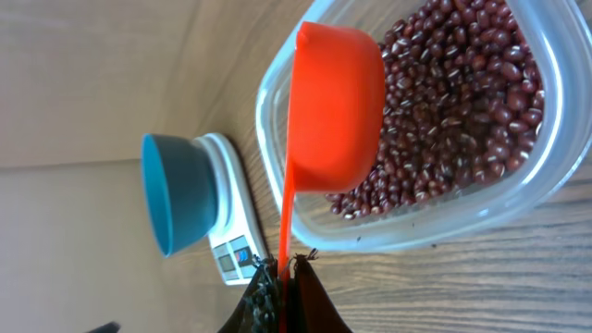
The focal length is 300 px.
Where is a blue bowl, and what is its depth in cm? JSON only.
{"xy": [178, 175], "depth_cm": 34.5}
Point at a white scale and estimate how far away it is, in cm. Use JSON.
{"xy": [237, 243], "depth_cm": 40.0}
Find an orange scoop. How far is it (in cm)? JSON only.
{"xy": [338, 74], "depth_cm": 8.9}
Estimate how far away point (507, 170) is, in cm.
11.4
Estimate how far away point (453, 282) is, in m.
0.18
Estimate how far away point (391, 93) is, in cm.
16.8
